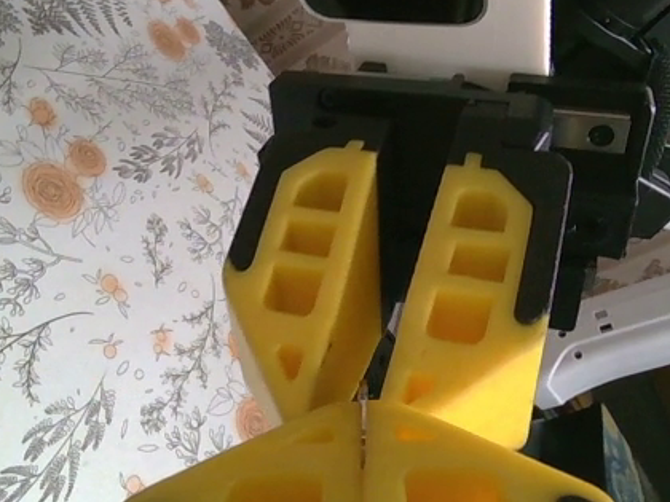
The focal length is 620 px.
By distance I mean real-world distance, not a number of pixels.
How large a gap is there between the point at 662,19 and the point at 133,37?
1.376ft

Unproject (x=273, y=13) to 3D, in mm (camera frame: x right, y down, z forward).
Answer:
(-70, -271, 691)

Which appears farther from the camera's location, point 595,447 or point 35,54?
point 595,447

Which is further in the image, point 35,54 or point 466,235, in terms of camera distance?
point 35,54

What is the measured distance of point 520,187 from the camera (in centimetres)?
12.3

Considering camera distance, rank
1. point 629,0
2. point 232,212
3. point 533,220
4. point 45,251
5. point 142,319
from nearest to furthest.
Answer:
point 533,220
point 629,0
point 45,251
point 142,319
point 232,212

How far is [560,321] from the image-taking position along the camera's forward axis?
0.17 metres

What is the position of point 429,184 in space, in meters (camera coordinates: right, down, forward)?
(0.024, -0.017, 0.156)

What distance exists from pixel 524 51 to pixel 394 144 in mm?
38

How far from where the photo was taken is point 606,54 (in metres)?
0.20

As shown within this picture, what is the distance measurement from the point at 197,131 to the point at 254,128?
3.43 inches

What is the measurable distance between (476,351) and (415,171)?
6.1 cm

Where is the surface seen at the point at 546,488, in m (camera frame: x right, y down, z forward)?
(0.022, 0.025, 0.067)

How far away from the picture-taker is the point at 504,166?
4.96 inches

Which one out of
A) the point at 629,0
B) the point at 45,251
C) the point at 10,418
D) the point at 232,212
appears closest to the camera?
the point at 629,0

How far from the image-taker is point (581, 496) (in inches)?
2.58

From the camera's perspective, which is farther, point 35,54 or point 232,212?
point 232,212

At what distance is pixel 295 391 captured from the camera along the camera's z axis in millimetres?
109

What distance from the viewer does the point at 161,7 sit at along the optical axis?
54.8 centimetres

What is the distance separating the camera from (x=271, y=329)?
0.12 meters

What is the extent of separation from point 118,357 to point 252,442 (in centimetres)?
31.1

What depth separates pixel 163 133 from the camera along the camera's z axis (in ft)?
1.57

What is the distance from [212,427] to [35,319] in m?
0.13
